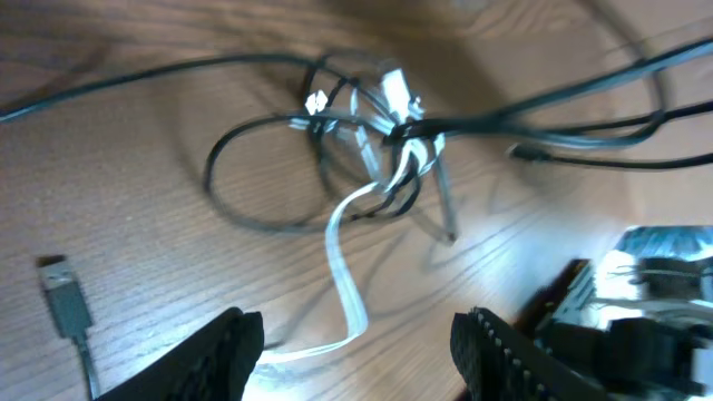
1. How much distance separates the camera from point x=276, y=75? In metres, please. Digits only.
0.285
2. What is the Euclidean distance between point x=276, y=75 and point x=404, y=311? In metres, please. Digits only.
0.246
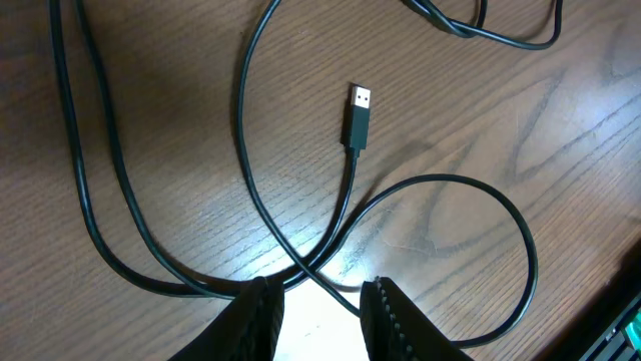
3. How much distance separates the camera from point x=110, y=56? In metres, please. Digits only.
0.171
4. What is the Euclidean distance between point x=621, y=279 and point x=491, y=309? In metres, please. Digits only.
0.158
